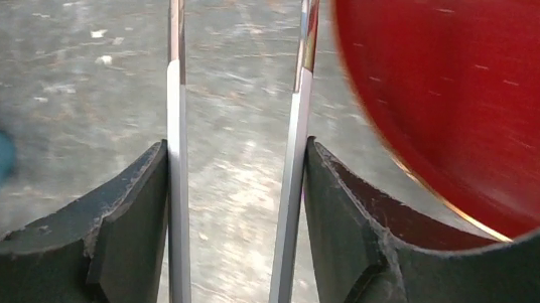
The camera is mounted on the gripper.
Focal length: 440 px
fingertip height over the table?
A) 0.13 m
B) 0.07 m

A

